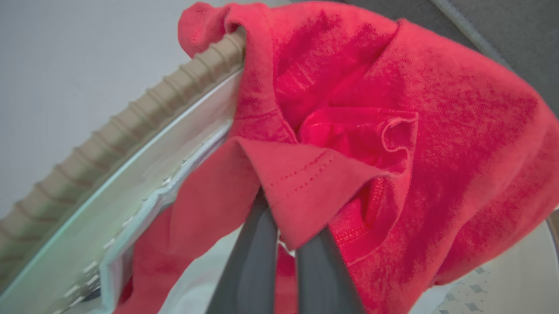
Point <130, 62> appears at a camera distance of 20 centimetres.
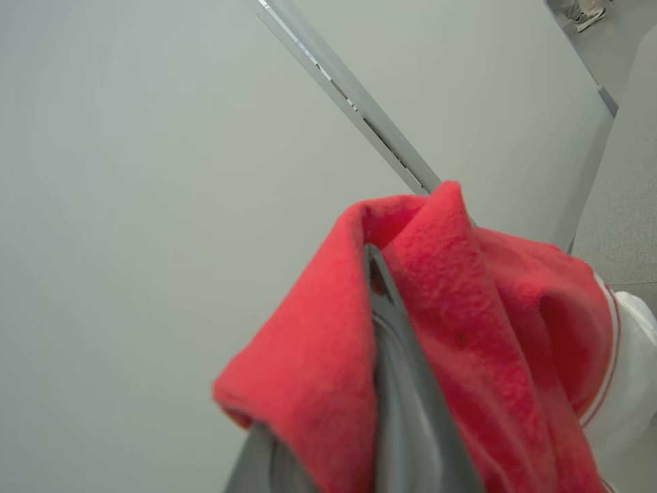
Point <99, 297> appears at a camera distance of 43 centimetres.
